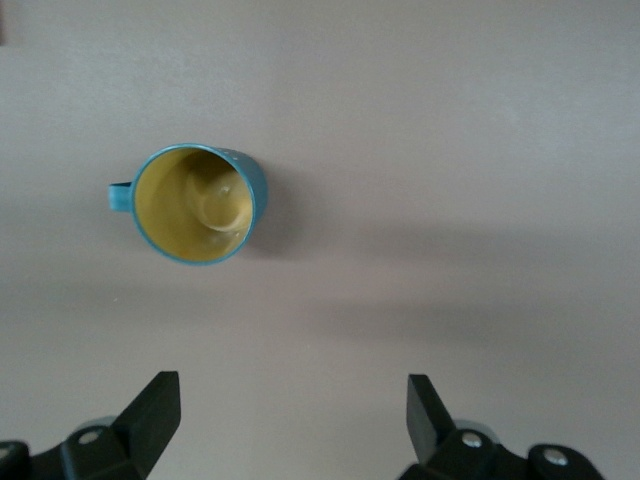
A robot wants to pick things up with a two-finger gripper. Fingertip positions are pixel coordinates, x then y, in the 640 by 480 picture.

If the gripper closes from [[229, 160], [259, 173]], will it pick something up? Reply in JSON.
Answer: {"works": false, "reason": "too_narrow"}

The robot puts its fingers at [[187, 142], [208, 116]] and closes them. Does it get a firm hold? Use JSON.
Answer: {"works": false, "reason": "finger_hits_object"}

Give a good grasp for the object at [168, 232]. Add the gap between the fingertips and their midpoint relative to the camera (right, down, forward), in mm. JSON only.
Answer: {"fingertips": [[158, 146], [270, 202]], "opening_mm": 90, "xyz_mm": [-79, -49, 286]}

